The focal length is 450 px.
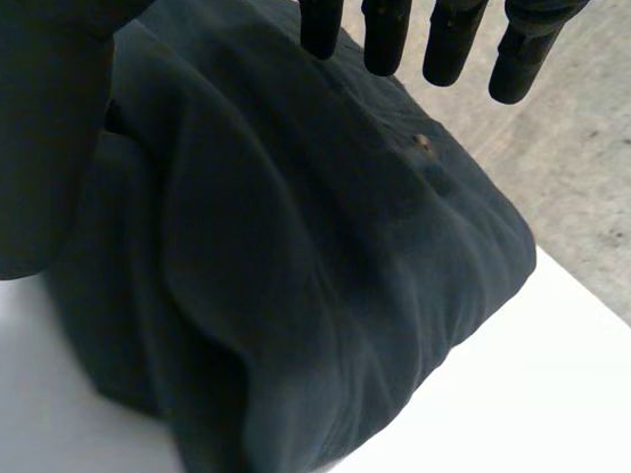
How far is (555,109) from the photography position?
0.614 meters

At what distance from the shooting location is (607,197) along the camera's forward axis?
593mm

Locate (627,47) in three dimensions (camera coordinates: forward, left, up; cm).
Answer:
(56.7, -38.6, 23.5)

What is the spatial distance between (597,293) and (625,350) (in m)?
0.160

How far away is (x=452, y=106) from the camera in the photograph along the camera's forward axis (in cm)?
68.2

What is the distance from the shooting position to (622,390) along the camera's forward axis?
1.141 ft

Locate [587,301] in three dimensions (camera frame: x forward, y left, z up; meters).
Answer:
(0.542, -0.324, -0.078)

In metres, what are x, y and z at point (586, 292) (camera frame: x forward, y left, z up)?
(0.588, -0.350, -0.072)

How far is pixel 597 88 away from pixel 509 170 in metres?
0.143

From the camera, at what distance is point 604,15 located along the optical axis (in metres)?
0.575

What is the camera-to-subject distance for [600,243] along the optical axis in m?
0.601

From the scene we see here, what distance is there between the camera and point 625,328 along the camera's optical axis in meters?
0.560

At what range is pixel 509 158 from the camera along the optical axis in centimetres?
64.9

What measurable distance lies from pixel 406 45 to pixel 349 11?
124 millimetres

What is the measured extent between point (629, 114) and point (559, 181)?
0.361ft

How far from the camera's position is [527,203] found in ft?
2.107
